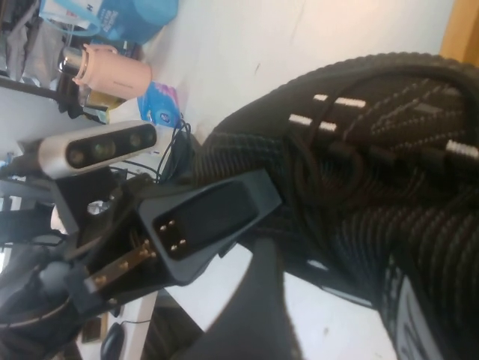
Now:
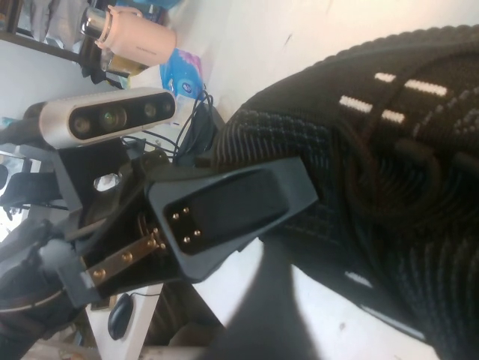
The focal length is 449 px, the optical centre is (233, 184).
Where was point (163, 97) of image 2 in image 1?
[146, 128]
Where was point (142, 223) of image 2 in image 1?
[134, 236]
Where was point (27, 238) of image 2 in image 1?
[28, 263]
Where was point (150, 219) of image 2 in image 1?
[141, 232]
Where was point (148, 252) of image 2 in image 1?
[141, 260]
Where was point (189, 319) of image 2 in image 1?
[180, 346]
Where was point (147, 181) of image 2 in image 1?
[136, 199]
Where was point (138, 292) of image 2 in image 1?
[128, 319]
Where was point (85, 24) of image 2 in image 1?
[63, 63]
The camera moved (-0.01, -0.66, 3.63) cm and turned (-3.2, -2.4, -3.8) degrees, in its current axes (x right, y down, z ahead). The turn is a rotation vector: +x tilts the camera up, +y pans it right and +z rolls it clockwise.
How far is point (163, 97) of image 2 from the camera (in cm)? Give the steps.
Same point in image 1: (146, 128)
Lens distortion: small
With the camera's turn undone = (146, 128) rotated by (3.2, 2.4, 3.8) degrees = (169, 98)
Shift in x = 169 - 163 = 6 px, too small to triangulate
Depth by eye ≈ 28.0 cm
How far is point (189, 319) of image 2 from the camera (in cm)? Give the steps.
Same point in image 1: (180, 346)
Lens distortion: small
With the camera's turn undone = (180, 346) rotated by (3.2, 2.4, 3.8) degrees = (190, 314)
Shift in y = 314 - 319 = -5 px, too small to triangulate
Depth by eye ≈ 141.0 cm
